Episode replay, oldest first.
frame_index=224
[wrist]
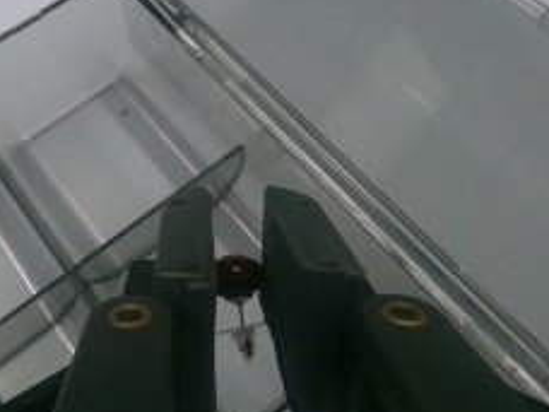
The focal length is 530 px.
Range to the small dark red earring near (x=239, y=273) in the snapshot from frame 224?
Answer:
9.0 cm
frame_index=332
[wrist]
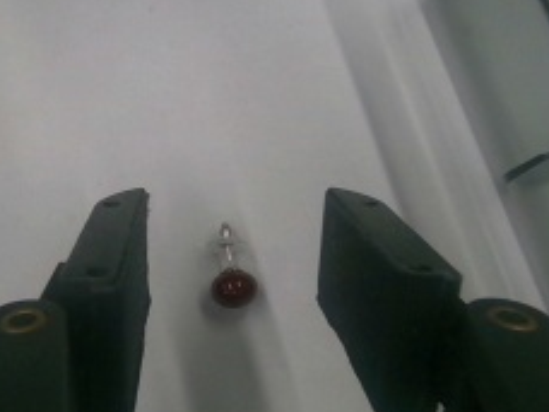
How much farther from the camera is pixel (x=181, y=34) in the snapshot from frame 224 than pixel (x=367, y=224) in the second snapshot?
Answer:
5.4 cm
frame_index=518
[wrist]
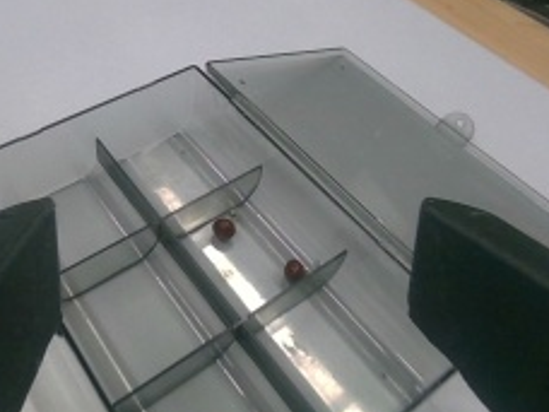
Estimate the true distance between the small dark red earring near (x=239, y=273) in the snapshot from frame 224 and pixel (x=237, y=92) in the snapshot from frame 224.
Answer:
5.9 cm
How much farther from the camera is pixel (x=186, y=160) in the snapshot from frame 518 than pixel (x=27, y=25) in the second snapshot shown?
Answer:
14.1 cm
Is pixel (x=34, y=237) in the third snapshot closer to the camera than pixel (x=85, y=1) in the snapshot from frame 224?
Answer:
yep
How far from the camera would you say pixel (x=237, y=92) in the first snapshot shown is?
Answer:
13.3 cm
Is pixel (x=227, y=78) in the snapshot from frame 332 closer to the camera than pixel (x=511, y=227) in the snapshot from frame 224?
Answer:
yep
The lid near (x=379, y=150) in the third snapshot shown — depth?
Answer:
31.2 cm
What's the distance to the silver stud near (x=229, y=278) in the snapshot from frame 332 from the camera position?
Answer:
12.4 cm
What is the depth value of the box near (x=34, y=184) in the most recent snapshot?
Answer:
24.3 cm
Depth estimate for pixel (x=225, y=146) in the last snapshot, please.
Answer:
28.2 cm
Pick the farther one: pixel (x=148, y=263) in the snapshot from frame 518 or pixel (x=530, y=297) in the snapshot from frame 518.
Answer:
pixel (x=148, y=263) in the snapshot from frame 518
